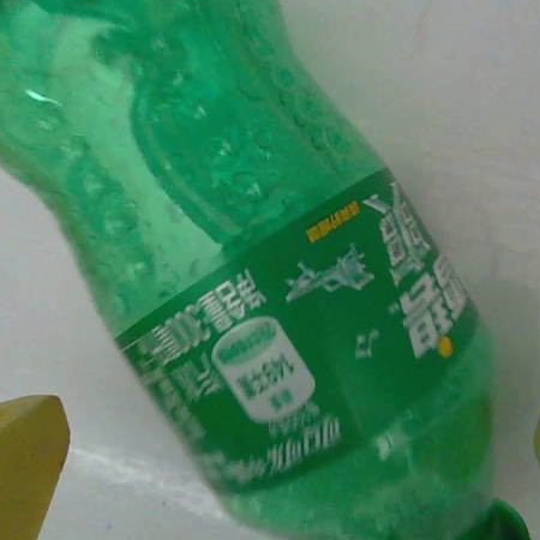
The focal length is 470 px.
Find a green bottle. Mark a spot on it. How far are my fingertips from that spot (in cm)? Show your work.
Where the fingertips would meet: pixel (302, 420), depth ≈ 9.4 cm
Green bottle: pixel (275, 291), depth ≈ 6.4 cm
Ahead = object depth - fingertip depth = 6.4 - 9.4 = -3.0 cm
Right of the fingertips ≈ -0.4 cm
Down from the fingertips ≈ -2.8 cm
Distance = sqrt(ahead^2 + right^2 + down^2) = sqrt((-3.0)^2 + (-0.4)^2 + (-2.8)^2) = 4.1 cm
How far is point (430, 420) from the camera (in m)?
0.07
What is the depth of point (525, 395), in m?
0.12
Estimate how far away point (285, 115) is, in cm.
7.3
